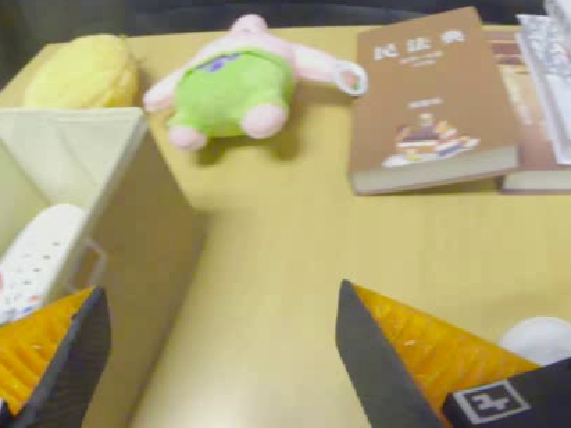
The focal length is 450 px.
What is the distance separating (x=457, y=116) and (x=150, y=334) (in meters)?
0.36

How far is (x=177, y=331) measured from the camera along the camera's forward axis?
388 mm

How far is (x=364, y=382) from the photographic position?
4.94 inches

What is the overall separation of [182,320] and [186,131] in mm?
224

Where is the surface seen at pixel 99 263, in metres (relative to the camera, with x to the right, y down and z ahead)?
(-0.118, 0.041, 0.277)

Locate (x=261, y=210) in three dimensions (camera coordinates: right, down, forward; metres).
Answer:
(-0.023, -0.004, 0.456)

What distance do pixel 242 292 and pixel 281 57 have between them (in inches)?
10.97

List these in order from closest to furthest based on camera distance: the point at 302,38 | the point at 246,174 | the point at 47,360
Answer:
1. the point at 47,360
2. the point at 246,174
3. the point at 302,38

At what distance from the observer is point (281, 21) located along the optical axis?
78.7cm

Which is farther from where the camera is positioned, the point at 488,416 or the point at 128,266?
the point at 128,266

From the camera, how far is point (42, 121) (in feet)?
1.11

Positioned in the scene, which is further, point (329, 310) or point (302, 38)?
point (302, 38)

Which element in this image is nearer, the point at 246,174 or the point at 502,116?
the point at 502,116

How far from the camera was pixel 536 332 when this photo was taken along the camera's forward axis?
296 millimetres

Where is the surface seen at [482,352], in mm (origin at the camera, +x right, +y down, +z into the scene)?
(53, 45, 110)

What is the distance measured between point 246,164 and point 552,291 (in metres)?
0.35

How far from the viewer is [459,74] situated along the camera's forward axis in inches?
17.64

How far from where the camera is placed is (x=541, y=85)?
17.21 inches

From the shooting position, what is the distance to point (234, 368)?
361mm

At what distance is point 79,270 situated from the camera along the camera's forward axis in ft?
0.84

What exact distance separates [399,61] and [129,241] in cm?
38.5

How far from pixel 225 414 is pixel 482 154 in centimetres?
32.8

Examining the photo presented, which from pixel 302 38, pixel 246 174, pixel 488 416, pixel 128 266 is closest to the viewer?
pixel 488 416
